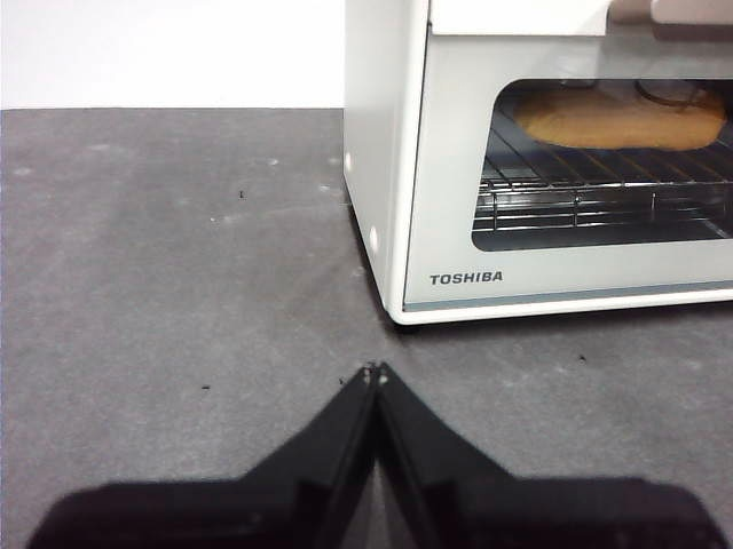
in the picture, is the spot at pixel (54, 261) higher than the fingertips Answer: yes
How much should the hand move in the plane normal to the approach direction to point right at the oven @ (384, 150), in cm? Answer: right: 0.4 centimeters, then up: 3.7 centimeters
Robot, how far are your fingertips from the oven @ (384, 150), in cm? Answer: 17.4 centimeters
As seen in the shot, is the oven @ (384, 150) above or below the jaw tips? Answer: above
